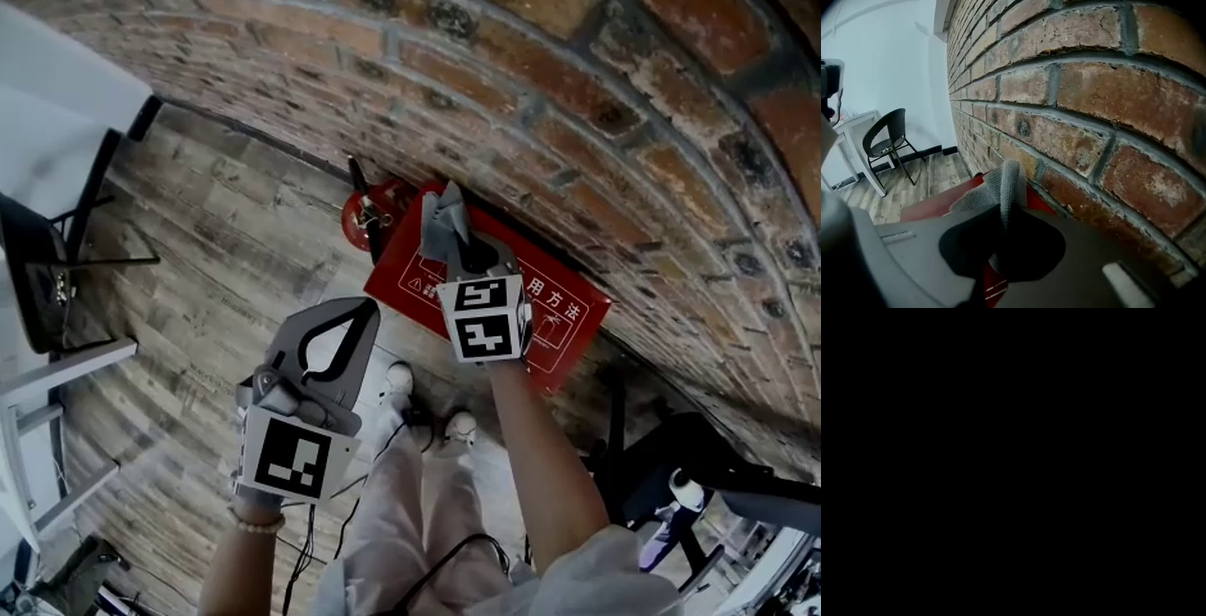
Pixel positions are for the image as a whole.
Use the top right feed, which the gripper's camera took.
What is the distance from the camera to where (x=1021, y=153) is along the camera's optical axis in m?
0.175

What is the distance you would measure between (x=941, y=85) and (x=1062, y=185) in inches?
51.37

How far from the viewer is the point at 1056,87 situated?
91 mm

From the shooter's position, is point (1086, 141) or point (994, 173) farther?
point (994, 173)

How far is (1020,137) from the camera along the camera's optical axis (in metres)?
0.165

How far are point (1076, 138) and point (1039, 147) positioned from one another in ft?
0.177

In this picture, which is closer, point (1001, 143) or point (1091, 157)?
point (1091, 157)

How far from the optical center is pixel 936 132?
1.071m

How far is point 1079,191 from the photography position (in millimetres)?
103

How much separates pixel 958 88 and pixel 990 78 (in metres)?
0.424

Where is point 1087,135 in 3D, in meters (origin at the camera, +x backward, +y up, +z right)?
(-0.084, 0.017, 0.070)

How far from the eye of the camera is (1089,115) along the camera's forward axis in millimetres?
77

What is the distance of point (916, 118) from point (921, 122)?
87 mm

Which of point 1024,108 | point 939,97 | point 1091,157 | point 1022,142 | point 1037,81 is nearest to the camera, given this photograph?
point 1091,157

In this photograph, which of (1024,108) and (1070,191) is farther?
(1024,108)

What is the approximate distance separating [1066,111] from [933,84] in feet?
4.262

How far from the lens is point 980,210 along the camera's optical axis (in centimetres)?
8.1

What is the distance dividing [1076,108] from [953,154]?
1373 mm

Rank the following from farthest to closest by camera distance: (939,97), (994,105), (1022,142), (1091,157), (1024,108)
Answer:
(939,97) > (994,105) > (1022,142) > (1024,108) > (1091,157)

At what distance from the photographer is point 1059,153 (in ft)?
0.377

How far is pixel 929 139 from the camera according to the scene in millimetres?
1055

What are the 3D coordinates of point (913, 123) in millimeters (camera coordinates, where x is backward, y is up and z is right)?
(-867, 371, -1171)

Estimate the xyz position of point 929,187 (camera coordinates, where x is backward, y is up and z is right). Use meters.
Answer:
(-0.714, -0.299, -0.743)
